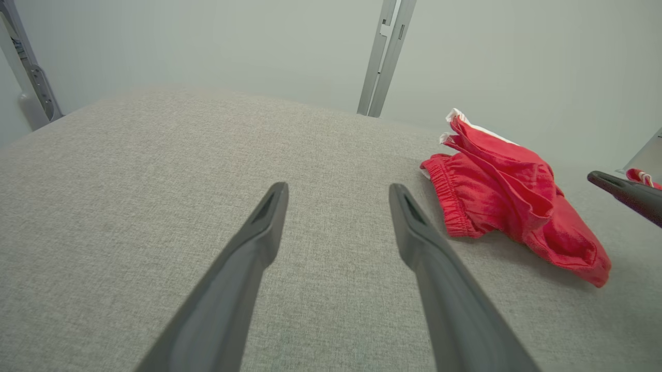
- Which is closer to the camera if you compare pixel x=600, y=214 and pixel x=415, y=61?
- It looks like pixel x=600, y=214 is nearer.
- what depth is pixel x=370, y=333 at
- I'd say 16.8 cm.
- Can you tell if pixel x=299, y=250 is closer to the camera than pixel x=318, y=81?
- Yes.
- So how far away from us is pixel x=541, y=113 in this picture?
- The camera is 75.5 cm from pixel x=541, y=113.
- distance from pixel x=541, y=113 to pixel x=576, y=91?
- My estimate is 10.6 cm.
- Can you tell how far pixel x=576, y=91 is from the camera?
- 70.9 cm from the camera.
